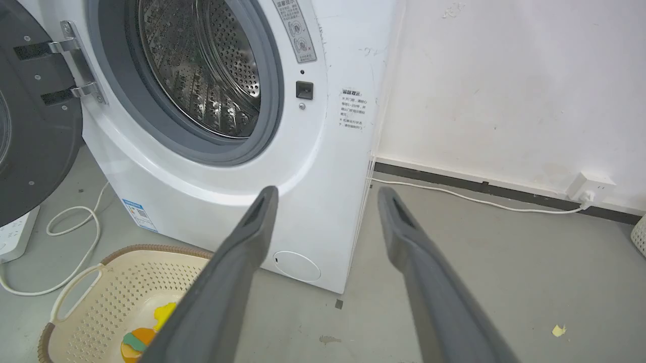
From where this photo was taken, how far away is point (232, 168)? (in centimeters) 45.7cm.
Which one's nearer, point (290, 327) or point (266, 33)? Point (266, 33).
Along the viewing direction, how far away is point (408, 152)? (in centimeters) 88.9cm.
